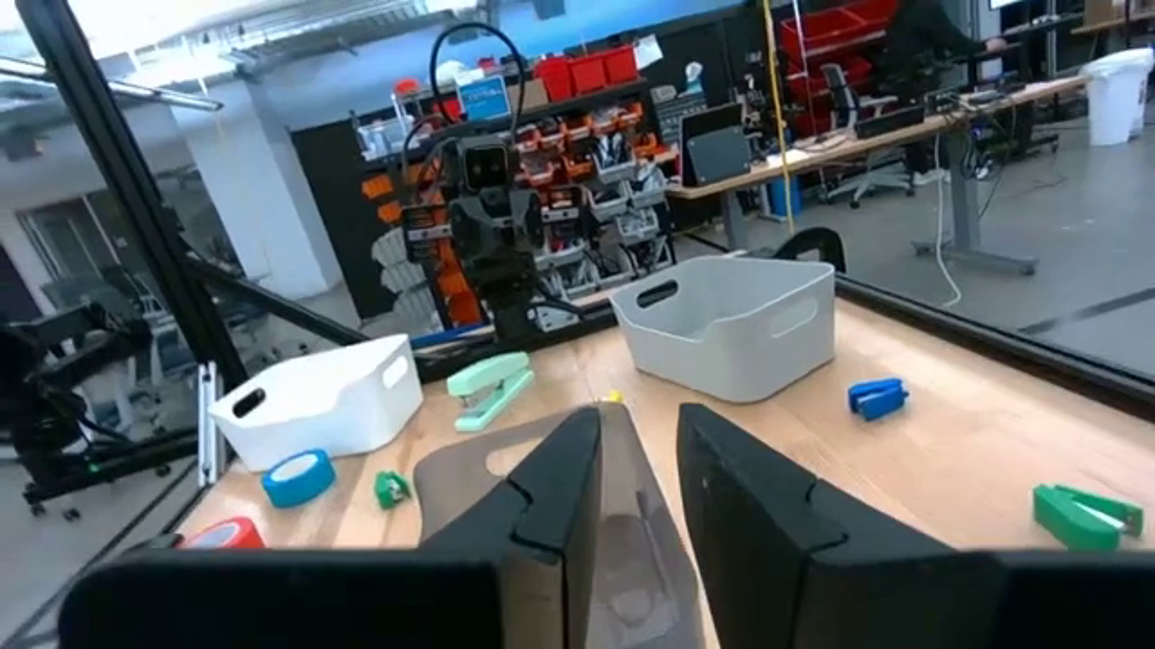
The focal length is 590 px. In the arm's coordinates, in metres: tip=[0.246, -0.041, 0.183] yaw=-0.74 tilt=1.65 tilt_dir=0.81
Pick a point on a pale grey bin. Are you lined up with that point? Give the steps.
Pale grey bin: at (731, 339)
Spot straight below the gripper: below the picture
Offset right in the picture ≈ 0.085 m
Offset up in the picture ≈ 0.347 m
Picture right, in the arm's axes = (cos(yaw), sin(yaw)) = (cos(-0.74), sin(-0.74)) = (0.738, -0.674)
Picture up, in the arm's axes = (-sin(yaw), cos(yaw)) = (0.674, 0.738)
Move = offset right × picture right + offset up × picture up = 0.085 × (0.738, -0.674) + 0.347 × (0.674, 0.738) = (0.297, 0.199) m
New position = tip + move = (0.246, -0.041) + (0.297, 0.199) = (0.543, 0.158) m
Length of the move = √(0.297² + 0.199²) = 0.358 m
Lined up (within 0.02 m)? 0.358 ≥ 0.02, so no
